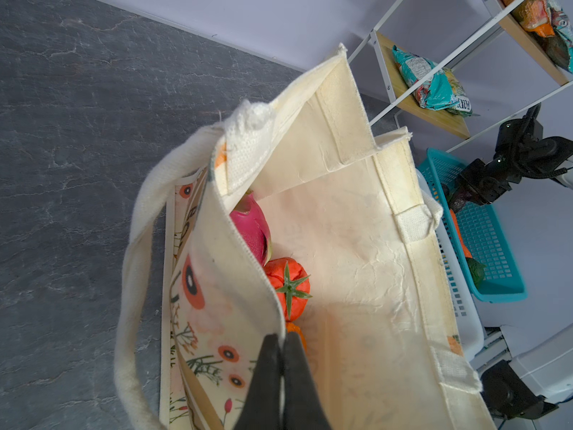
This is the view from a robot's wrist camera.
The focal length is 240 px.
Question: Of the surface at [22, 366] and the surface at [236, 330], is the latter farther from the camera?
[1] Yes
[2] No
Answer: [2]

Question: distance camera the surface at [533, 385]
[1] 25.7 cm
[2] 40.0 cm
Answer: [2]

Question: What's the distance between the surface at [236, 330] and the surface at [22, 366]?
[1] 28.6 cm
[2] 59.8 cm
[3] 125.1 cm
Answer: [1]

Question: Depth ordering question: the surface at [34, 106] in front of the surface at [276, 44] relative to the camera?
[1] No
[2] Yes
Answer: [2]

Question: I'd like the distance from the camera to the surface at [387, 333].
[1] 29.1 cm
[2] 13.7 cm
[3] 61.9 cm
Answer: [1]

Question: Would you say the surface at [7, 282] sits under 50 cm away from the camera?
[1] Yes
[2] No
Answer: [1]

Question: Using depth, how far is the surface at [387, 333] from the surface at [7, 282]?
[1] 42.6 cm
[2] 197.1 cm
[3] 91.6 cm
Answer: [1]

